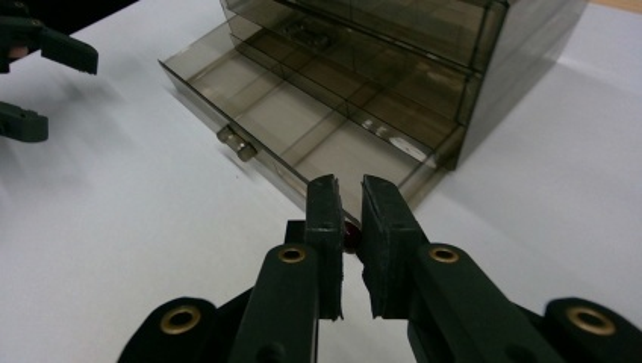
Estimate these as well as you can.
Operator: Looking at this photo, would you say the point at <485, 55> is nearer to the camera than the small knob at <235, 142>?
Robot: Yep
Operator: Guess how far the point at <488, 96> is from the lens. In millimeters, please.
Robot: Around 160 mm
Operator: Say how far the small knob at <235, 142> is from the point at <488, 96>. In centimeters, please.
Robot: Around 15.1 cm
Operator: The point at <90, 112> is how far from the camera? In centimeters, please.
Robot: Around 29.4 cm
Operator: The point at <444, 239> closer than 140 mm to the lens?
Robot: Nope
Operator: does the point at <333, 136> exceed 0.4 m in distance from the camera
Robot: Nope
